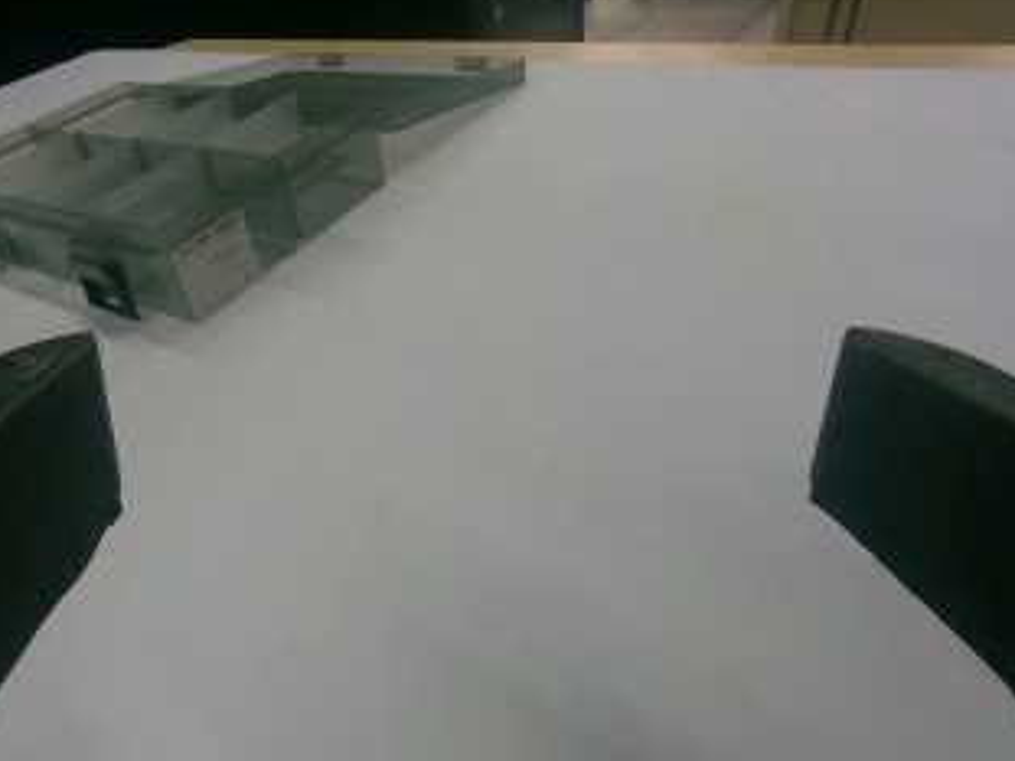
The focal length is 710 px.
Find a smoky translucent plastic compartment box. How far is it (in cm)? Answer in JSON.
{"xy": [161, 187], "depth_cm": 29.4}
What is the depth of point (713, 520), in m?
0.163
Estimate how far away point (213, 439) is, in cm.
21.8
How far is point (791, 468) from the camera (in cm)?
17.1
